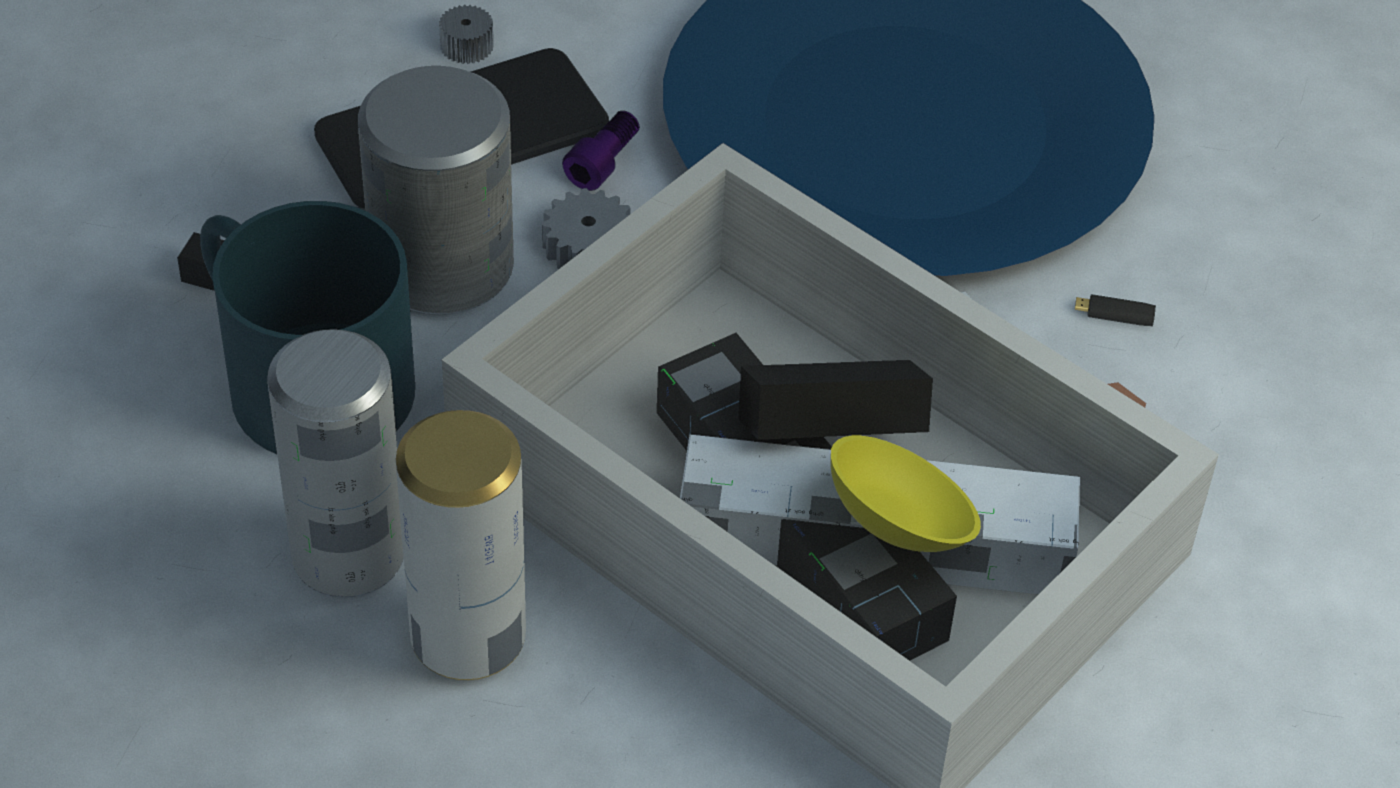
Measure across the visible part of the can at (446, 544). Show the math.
Real span ≈ 5.2 cm
Edges: (403, 546), (523, 543)
Apparent span = √((523 - 403)² + (546 - 543)²) = 120 px
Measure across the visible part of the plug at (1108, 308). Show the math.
Real span ≈ 4.1 cm
Edges: (1075, 303), (1154, 315)
Apparent span = √((1154 - 1075)² + (315 - 303)²) = 80 px
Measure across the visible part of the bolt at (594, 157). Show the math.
Real span ≈ 5.0 cm
Edges: (571, 181), (635, 117)
Apparent span = √((635 - 571)² + (181 - 117)²) = 91 px
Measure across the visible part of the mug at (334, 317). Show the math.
Real span ≈ 8.9 cm
Edges: (222, 338), (409, 304)
Apparent span = √((409 - 222)² + (338 - 304)²) = 190 px
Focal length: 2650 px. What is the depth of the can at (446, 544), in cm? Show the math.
Depth = focal length · real span / apparent span = 2650 · 5.2 / 120 = 114.8 cm
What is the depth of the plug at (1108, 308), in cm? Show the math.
Depth = focal length · real span / apparent span = 2650 · 4.1 / 80 = 135.8 cm
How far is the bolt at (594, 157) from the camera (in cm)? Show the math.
Depth = focal length · real span / apparent span = 2650 · 5.0 / 91 = 145.6 cm
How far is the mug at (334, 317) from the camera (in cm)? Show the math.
Depth = focal length · real span / apparent span = 2650 · 8.9 / 190 = 124.1 cm
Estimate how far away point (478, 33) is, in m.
1.471
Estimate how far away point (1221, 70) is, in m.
1.498
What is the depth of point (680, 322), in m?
1.353
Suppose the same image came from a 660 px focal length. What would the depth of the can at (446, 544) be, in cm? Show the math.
Depth = focal length · real span / apparent span = 660 · 5.2 / 120 = 28.6 cm
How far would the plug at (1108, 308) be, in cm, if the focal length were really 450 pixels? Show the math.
Depth = focal length · real span / apparent span = 450 · 4.1 / 80 = 23.1 cm
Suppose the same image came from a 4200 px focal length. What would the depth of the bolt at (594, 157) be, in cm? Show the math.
Depth = focal length · real span / apparent span = 4200 · 5.0 / 91 = 230.8 cm
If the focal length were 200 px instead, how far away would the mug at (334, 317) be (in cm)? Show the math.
Depth = focal length · real span / apparent span = 200 · 8.9 / 190 = 9.4 cm
